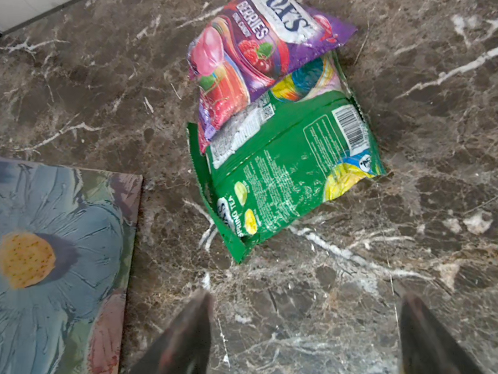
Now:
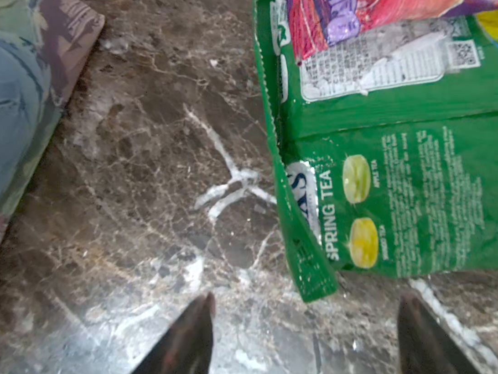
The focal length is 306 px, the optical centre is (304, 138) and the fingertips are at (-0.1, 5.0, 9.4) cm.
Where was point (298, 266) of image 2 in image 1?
[229, 247]
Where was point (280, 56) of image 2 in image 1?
[204, 153]
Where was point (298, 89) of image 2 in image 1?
[213, 165]
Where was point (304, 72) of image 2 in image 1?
[214, 156]
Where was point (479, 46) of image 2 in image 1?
[273, 104]
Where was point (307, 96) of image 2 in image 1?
[216, 166]
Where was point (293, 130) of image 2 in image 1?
[214, 185]
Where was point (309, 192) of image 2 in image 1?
[226, 210]
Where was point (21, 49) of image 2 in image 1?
[106, 204]
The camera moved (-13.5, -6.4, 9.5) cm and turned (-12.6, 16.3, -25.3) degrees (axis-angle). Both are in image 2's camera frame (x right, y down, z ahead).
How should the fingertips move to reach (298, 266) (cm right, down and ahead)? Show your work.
Same point in image 1: (229, 247)
Lens distortion: small
With the camera's turn undone = (229, 247) rotated by (12.6, -16.3, 25.3) degrees = (105, 121)
Disparity in x = 105 - 298 = -193 px
Pixels from centre = 105 - 304 = -199 px
Depth = (focal length * move right - pixels from centre * move ahead) / disparity = (306 * (-13.5) - (-199) * 9.5) / (-193) = (-4131 - (-1890.5)) / (-193) = -2240.5 / (-193) = 11.6 cm
Right of the camera ~ -0.2 cm
Down from the camera ~ 4.5 cm
From the fingertips = (right, down, depth) - fingertips = (-0.2, 4.5, 11.6) - (-0.1, 5.0, 9.4) = (-0.1, -0.5, 2.2) cm
If I closed now, would that point be between the fingertips? no
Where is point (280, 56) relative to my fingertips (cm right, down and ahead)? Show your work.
Same point in image 1: (204, 153)
Lens distortion: small
With the camera's turn undone = (204, 153) rotated by (12.6, -16.3, 25.3) degrees = (112, 10)
Disparity in x = 112 - 280 = -168 px
Pixels from centre = 112 - 304 = -192 px
Depth = (focal length * move right - pixels from centre * move ahead) / disparity = (306 * (-13.5) - (-192) * 9.5) / (-168) = (-4131 - (-1824)) / (-168) = -2307 / (-168) = 13.7 cm
Right of the camera ~ -1.1 cm
Down from the camera ~ -3.5 cm
From the fingertips = (right, down, depth) - fingertips = (-1.1, -3.5, 13.7) - (-0.1, 5.0, 9.4) = (-1.0, -8.5, 4.3) cm
If I closed now, would that point be between the fingertips? no
